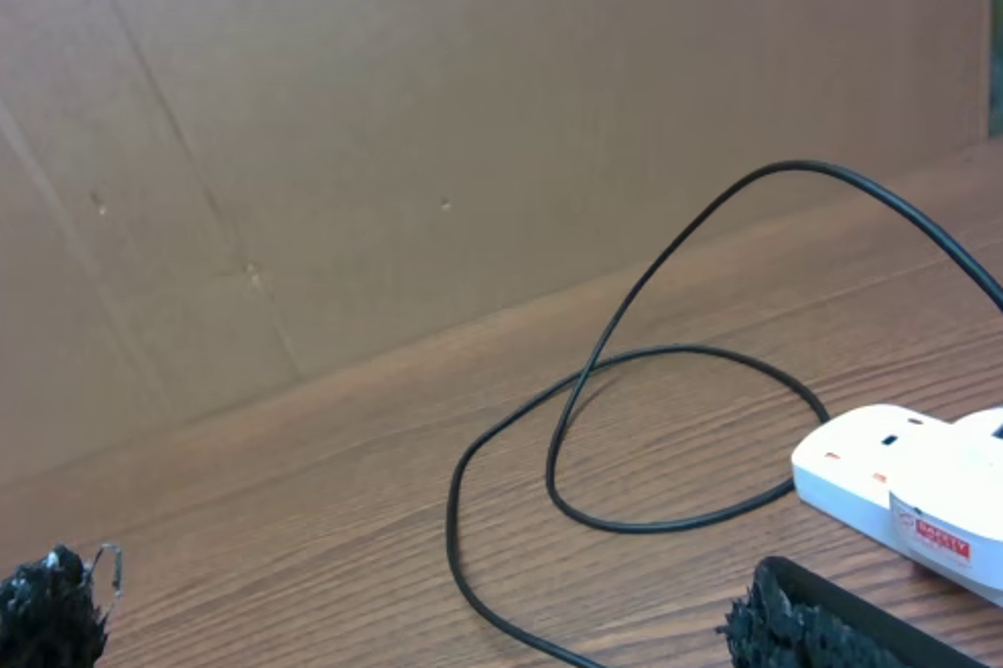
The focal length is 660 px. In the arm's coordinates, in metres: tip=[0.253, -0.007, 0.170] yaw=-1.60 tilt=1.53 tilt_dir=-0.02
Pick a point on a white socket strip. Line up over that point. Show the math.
White socket strip: at (961, 498)
Spot straight below the gripper: below the image
Gap right in the image ≈ 0.146 m
Gap up in the image ≈ 0.110 m
Image right, in the arm's axes = (cos(yaw), sin(yaw)) = (cos(-1.60), sin(-1.60)) = (-0.029, -1.000)
Image up, in the arm's axes = (-sin(yaw), cos(yaw)) = (1.000, -0.029)
Move = gap right · image right + gap up · image up = 0.146 · (-0.029, -1.000) + 0.110 · (1.000, -0.029) = (0.106, -0.149) m
New position = tip + move = (0.253, -0.007) + (0.106, -0.149) = (0.359, -0.156) m
Length of the move = √(0.106² + (-0.149)²) = 0.183 m
Lined up before moving (within 0.02 m)? 0.183 ≥ 0.02, so no
